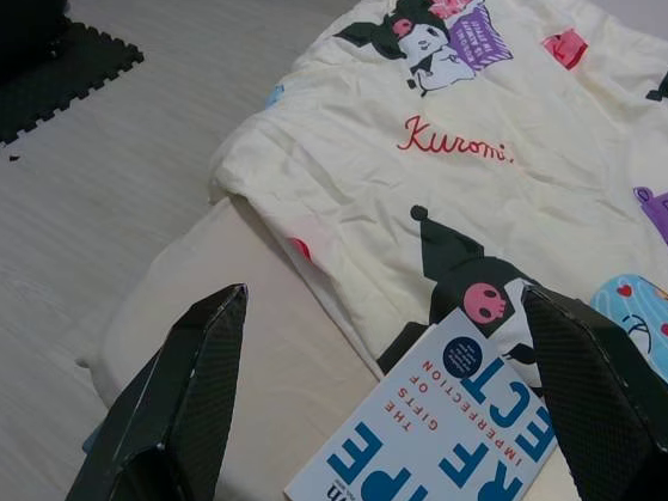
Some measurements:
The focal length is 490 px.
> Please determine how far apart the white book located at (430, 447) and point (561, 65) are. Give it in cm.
It comes to 52.0cm.
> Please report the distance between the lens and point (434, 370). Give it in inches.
The camera is 15.3in from point (434, 370).
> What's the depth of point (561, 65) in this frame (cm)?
It's roughly 63.6cm from the lens.
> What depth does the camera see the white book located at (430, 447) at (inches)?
Roughly 14.6in from the viewpoint.
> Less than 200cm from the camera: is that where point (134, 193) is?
yes
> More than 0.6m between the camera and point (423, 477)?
no
